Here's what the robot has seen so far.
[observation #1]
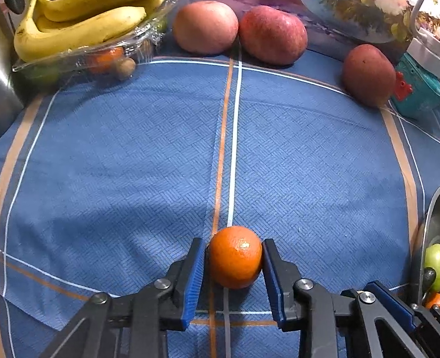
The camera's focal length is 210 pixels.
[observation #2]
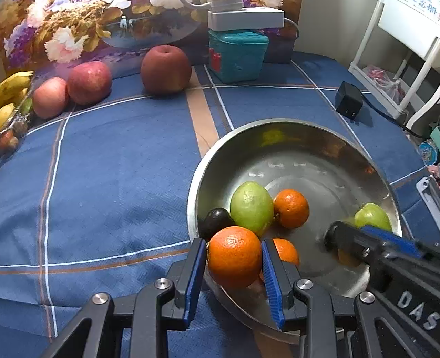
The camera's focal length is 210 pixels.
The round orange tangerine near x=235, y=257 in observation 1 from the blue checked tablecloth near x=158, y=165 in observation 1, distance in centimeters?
~9 cm
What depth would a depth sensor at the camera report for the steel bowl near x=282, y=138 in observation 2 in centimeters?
~24 cm
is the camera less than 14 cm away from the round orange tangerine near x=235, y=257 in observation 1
yes
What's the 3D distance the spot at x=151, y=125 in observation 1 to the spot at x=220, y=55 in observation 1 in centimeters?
~12 cm
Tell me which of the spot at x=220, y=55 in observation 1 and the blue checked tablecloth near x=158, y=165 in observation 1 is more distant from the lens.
the spot at x=220, y=55 in observation 1
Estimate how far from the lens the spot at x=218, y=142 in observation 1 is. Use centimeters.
~17 cm
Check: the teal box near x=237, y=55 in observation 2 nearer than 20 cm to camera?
no
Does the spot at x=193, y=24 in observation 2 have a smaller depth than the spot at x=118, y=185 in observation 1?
no
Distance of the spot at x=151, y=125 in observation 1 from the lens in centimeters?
~17 cm
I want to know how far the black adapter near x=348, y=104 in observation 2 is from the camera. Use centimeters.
~29 cm
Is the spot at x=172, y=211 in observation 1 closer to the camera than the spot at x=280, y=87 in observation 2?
yes
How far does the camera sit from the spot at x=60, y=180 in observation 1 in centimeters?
~14 cm
